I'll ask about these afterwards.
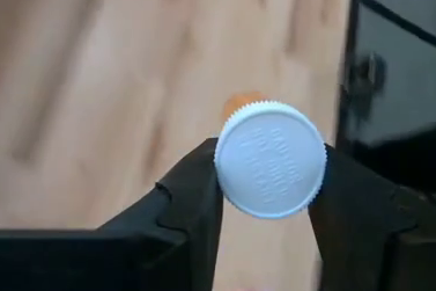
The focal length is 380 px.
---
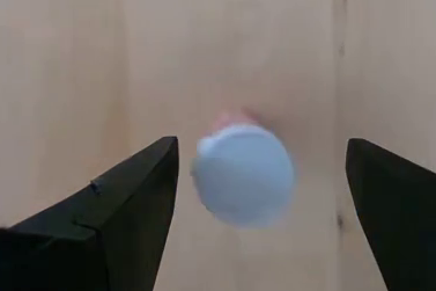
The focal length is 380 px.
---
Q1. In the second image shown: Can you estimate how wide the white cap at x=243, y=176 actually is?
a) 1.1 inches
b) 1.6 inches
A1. a) 1.1 inches

